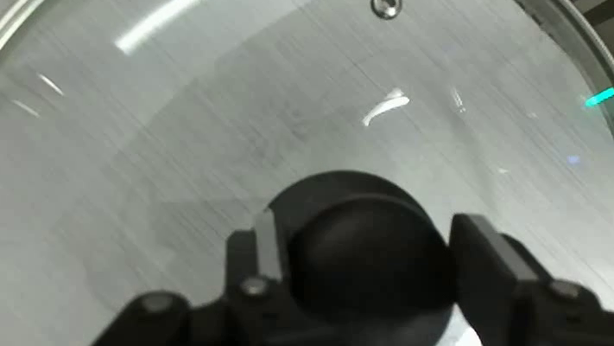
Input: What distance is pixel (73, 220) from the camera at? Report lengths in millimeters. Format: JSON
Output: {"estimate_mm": 289}
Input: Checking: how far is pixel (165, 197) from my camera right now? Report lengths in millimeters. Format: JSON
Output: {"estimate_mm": 289}
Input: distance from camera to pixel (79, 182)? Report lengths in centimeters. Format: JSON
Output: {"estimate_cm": 28.8}
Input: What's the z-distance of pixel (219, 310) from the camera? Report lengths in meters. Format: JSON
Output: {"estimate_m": 0.126}
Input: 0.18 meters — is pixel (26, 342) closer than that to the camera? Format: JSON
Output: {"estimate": false}
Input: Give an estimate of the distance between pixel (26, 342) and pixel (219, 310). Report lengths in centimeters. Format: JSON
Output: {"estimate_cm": 20.1}
